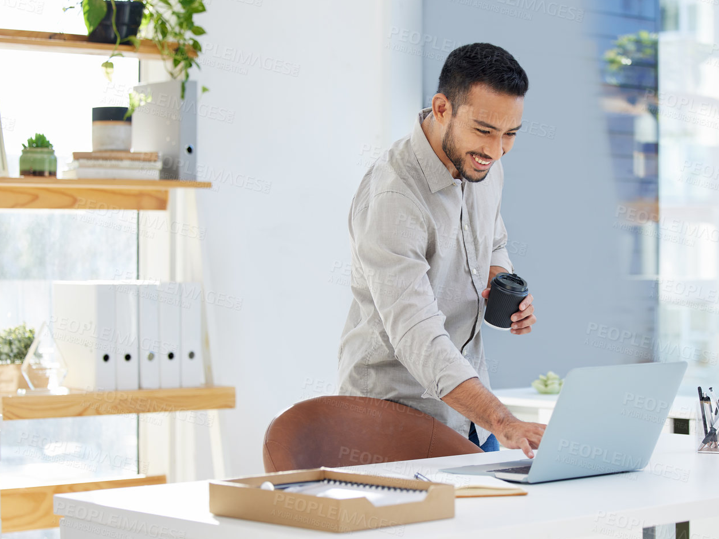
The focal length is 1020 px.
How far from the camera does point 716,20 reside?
3.56m

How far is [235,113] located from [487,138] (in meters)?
1.90

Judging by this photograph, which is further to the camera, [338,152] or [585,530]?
[338,152]

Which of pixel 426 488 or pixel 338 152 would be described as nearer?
pixel 426 488

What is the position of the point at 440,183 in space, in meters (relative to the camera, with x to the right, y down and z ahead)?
(0.18, -0.19, 2.27)

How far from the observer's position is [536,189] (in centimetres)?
398

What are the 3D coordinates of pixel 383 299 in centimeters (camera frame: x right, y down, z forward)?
(5, 6, 205)

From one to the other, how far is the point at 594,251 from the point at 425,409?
176cm

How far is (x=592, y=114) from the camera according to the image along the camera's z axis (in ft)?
12.6

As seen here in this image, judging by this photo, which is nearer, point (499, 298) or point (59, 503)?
point (59, 503)

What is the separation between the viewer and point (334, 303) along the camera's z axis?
13.2 ft

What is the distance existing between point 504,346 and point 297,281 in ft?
2.84

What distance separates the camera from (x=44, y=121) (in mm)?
3706

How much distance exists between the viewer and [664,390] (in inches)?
65.1

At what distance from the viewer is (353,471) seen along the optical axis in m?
1.56

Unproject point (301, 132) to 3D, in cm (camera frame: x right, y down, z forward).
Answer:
(-22, -53, 395)

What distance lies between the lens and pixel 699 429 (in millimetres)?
1996

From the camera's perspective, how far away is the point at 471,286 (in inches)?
91.3

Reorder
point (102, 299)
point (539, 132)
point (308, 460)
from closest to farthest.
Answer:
point (308, 460)
point (102, 299)
point (539, 132)

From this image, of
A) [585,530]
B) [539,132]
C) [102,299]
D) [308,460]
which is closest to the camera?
[585,530]

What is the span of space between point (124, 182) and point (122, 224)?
53 centimetres

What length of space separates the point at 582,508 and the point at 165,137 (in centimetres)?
245

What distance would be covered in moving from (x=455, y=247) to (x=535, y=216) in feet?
5.77
